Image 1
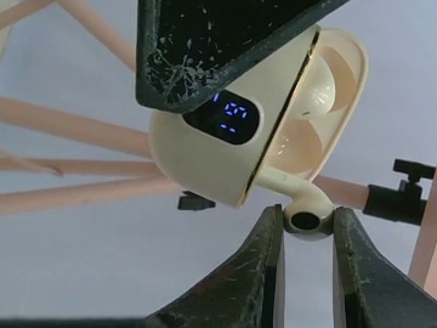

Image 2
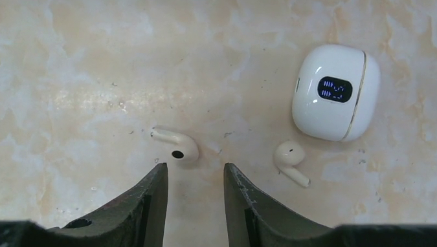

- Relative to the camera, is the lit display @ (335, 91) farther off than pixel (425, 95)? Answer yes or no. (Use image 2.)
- No
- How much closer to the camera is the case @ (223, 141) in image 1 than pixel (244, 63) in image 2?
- 4.4 centimeters
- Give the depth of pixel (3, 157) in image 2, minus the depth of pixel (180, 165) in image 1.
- 2.3 centimeters
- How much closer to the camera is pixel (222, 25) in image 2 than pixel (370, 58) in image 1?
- 48.0 centimeters
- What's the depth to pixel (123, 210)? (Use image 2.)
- 8.3 centimeters
